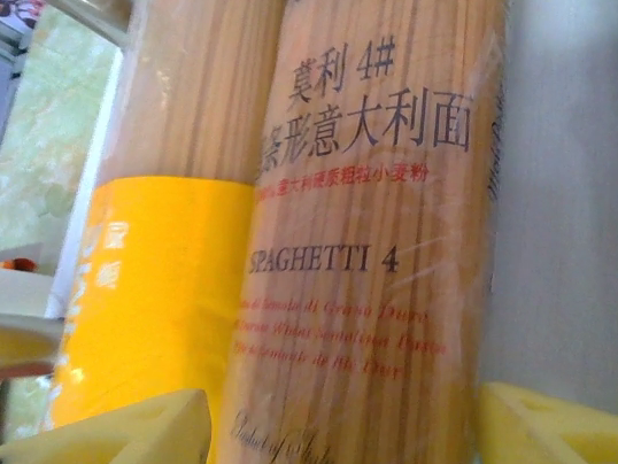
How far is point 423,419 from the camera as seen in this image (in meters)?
0.09

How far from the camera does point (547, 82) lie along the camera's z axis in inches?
4.80

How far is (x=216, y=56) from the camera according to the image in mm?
158

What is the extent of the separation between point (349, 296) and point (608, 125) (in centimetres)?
8.1

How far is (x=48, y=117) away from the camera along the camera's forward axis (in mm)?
404

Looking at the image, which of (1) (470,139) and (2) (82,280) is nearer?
(1) (470,139)

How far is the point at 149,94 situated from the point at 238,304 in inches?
3.32

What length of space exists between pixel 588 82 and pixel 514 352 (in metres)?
0.07

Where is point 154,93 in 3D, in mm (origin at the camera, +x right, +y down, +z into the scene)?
(-56, -50, 164)

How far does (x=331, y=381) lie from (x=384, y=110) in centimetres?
6.6

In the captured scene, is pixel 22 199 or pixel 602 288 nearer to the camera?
pixel 602 288

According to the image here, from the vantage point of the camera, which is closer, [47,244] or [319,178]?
[319,178]

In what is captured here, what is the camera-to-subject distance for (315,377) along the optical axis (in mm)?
101

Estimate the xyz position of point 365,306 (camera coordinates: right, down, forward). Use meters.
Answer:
(0.013, 0.017, 0.100)

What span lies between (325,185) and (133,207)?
7.2 cm

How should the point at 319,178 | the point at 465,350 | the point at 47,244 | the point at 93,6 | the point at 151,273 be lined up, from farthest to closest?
the point at 47,244
the point at 93,6
the point at 151,273
the point at 319,178
the point at 465,350

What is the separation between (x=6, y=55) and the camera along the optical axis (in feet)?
1.71

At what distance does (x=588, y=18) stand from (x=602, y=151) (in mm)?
40

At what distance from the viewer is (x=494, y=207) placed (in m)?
0.11

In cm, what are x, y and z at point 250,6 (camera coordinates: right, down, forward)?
(-2.1, -8.1, 16.0)

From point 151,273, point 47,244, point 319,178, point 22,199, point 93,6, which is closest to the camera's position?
point 319,178

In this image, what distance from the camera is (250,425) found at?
4.32 inches

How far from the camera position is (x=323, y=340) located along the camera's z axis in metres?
0.10
